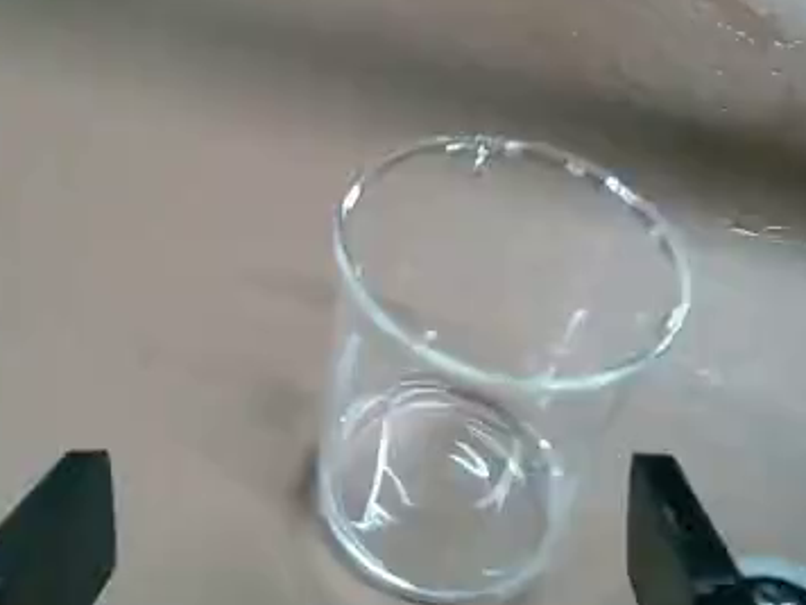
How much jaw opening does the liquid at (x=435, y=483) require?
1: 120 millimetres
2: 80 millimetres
2
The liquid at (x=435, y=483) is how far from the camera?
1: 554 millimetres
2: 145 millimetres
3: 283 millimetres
3
